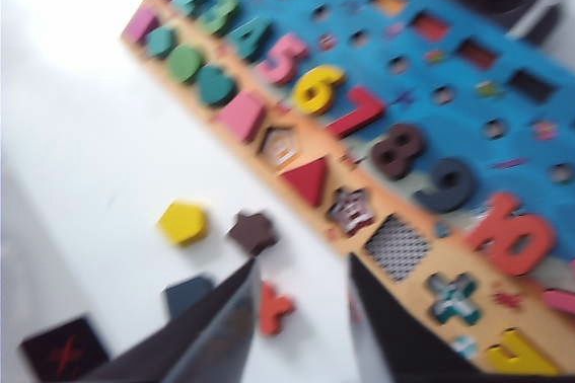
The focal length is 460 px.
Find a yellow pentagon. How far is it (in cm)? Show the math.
Position in the image: (184, 221)
Edge pixels: (169, 239), (201, 206)
Span in the image = √((201 − 169)² + (239 − 206)²) = 46 px
Real span ≈ 3.2 cm
Depth = focal length × real span ÷ span in the image = 460 × 3.2 ÷ 46 = 32.0 cm
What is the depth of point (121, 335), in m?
0.330
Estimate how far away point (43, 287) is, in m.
0.400
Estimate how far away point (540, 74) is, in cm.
27.5
